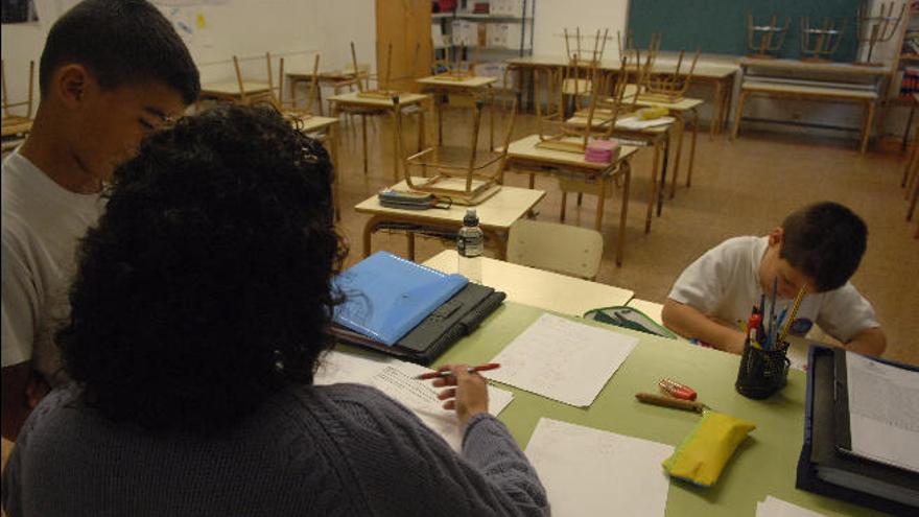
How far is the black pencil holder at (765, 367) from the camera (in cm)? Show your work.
Edge pixels: (749, 340), (749, 398)
Real size ≈ 10.7 cm
Apparent size = 398 - 340 = 58 px
Focal length ≈ 640 px
Distance from the camera = focal length · real size / apparent size = 640 · 10.7 / 58 = 118.1 cm
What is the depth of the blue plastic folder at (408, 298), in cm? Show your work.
Edge pixels: (333, 318), (468, 280)
Real size ≈ 32.1 cm
Apparent size = √((468 - 333)² + (318 - 280)²) = 140 px
Distance from the camera = focal length · real size / apparent size = 640 · 32.1 / 140 = 146.7 cm
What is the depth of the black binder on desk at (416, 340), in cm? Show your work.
Edge pixels: (341, 343), (505, 294)
Real size ≈ 36.6 cm
Apparent size = √((505 - 341)² + (343 - 294)²) = 171 px
Distance from the camera = focal length · real size / apparent size = 640 · 36.6 / 171 = 137.0 cm
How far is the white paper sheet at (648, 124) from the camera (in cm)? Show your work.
Edge pixels: (615, 123), (673, 122)
Real size ≈ 38.4 cm
Apparent size = √((673 - 615)² + (123 - 122)²) = 58 px
Distance from the camera = focal length · real size / apparent size = 640 · 38.4 / 58 = 423.7 cm
